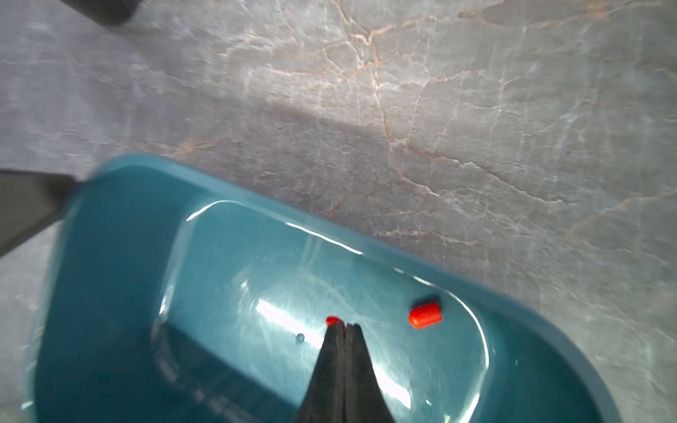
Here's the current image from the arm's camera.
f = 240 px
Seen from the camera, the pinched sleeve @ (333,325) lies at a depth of 8.9cm.
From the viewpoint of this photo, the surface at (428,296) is 14.0cm away.
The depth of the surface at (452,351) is 13.7cm.
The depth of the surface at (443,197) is 14.1cm.
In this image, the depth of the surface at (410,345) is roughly 14.2cm.
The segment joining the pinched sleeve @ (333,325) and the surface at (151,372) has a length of 16.2cm.
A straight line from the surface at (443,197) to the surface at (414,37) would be 9.3cm long.
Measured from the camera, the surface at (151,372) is 16.4cm away.
